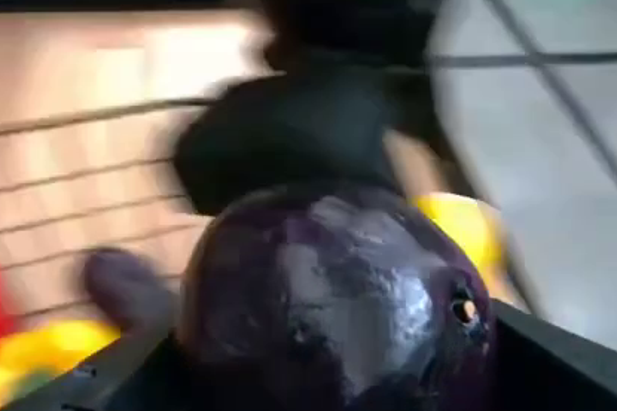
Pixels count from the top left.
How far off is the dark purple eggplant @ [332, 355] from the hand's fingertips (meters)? 0.039 meters.
